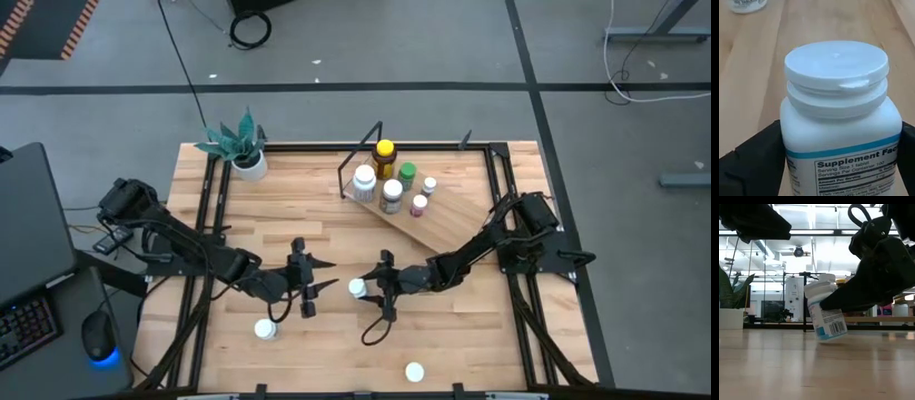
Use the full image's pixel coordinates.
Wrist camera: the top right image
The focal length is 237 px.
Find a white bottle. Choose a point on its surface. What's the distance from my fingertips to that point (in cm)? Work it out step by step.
Where the fingertips would meet: at (843, 129), depth: about 10.9 cm
White bottle: at (836, 131), depth: about 7.6 cm
Forward = object depth - fingertip depth = 7.6 - 10.9 = -3.3 cm
Right of the fingertips: about -0.5 cm
Down from the fingertips: about -0.5 cm
Straight-line distance = sqrt(forward^2 + right^2 + down^2) = sqrt((-3.3)^2 + (-0.5)^2 + (-0.5)^2) = 3.4 cm
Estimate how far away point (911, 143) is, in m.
0.086
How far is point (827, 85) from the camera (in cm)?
7.2
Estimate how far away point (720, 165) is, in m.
0.065
